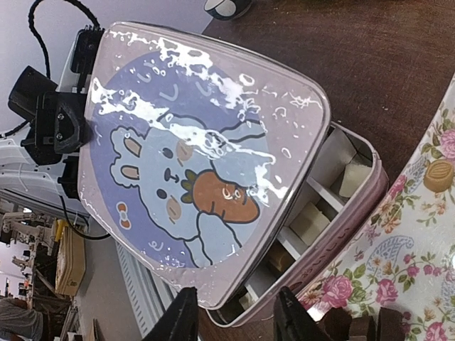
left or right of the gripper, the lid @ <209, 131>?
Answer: The lateral correction needed for the lid @ <209, 131> is to the left.
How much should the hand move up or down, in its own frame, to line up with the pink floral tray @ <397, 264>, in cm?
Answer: For the arm to point straight at the pink floral tray @ <397, 264>, its up/down shift in the tool frame is 3.1 cm down.
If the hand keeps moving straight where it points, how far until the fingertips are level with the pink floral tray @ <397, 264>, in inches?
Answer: For the fingertips to be even with the pink floral tray @ <397, 264>, the arm must advance 1.4 in.
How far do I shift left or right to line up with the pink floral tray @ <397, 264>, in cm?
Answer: Laterally, the pink floral tray @ <397, 264> lies away from the gripper tips by 11.8 cm right.
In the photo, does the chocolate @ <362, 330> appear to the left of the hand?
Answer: No
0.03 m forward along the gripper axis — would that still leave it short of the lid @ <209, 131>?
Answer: Yes
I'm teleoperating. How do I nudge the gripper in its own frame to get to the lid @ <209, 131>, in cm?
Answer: Using the gripper's own axes, the move from the fingertips to the lid @ <209, 131> is 1.5 cm left, 5.0 cm up and 7.7 cm forward.
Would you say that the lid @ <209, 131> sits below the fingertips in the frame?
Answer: No.
